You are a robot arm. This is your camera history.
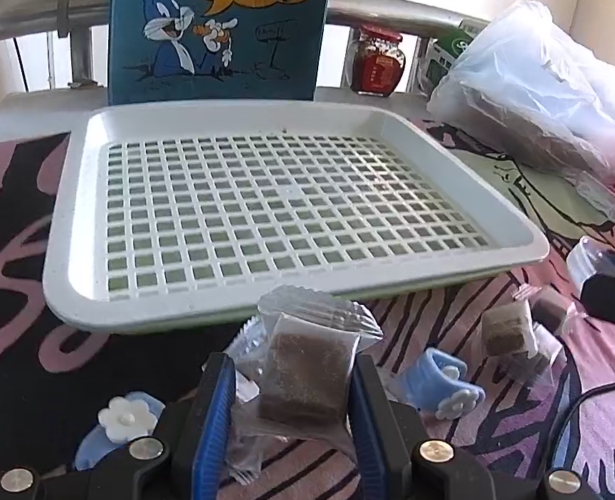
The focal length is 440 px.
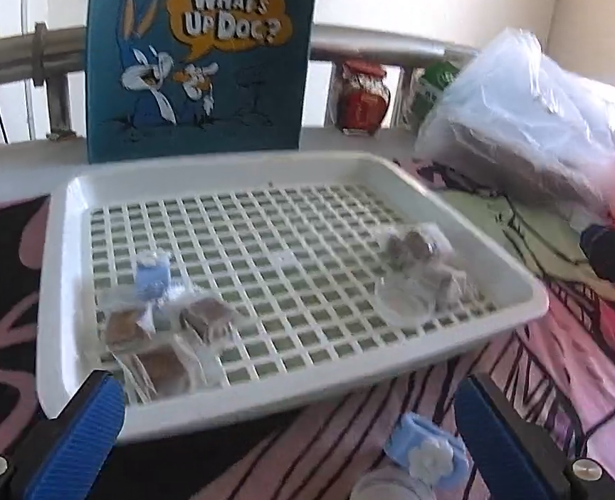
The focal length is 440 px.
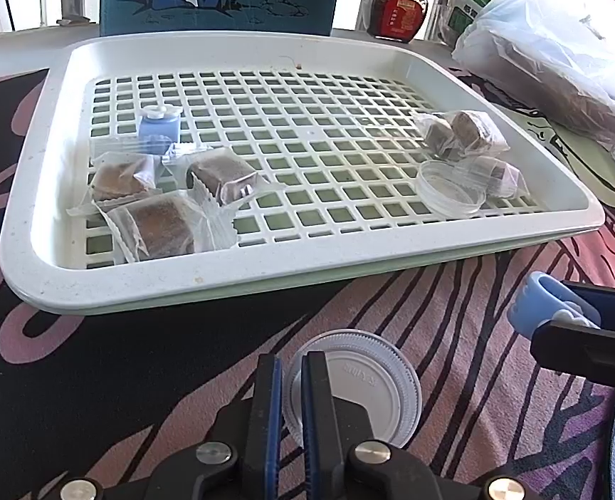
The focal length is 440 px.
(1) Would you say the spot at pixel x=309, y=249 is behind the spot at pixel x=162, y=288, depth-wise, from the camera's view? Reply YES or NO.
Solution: YES.
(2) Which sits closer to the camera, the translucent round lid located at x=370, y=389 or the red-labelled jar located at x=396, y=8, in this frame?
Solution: The translucent round lid.
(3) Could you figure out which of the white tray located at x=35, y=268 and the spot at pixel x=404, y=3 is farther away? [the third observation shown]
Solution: The spot at pixel x=404, y=3.
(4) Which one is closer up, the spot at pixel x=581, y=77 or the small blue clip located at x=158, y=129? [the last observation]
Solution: The small blue clip located at x=158, y=129.
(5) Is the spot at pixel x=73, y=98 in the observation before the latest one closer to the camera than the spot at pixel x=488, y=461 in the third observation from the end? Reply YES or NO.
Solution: NO.
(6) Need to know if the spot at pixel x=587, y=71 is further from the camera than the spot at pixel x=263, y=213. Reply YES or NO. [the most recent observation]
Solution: YES.
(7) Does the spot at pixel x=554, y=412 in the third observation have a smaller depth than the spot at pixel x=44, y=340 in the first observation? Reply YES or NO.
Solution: YES.
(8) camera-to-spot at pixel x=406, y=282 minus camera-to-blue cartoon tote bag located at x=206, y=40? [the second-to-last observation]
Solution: -14.1 centimetres.
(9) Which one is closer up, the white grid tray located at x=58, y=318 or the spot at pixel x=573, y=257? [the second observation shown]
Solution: The white grid tray located at x=58, y=318.
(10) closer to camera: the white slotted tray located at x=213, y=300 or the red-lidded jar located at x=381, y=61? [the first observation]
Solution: The white slotted tray.
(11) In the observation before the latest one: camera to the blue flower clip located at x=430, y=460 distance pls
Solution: 18.1 centimetres.
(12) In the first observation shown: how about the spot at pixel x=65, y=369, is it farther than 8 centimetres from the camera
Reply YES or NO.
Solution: YES.
